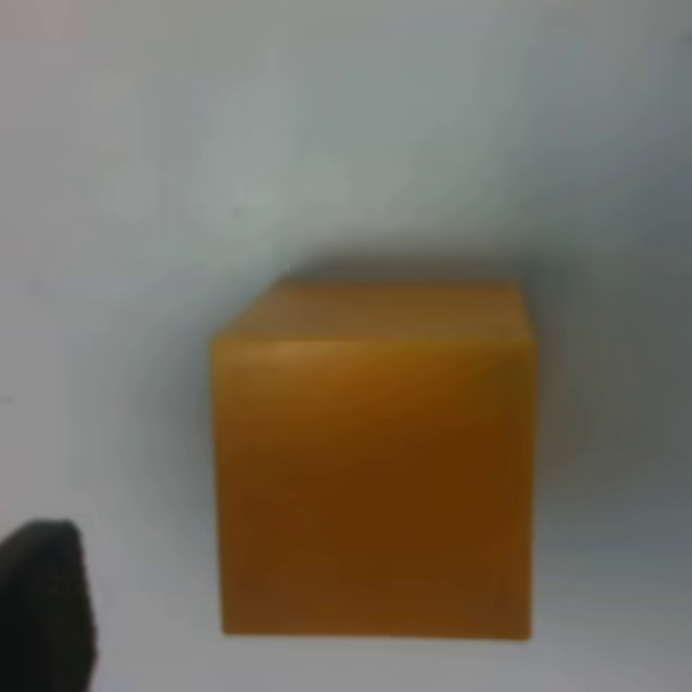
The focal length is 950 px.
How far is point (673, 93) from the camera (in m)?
0.140
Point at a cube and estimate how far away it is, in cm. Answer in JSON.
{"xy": [376, 459], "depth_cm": 11.8}
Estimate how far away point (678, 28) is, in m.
0.138
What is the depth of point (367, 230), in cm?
14.6
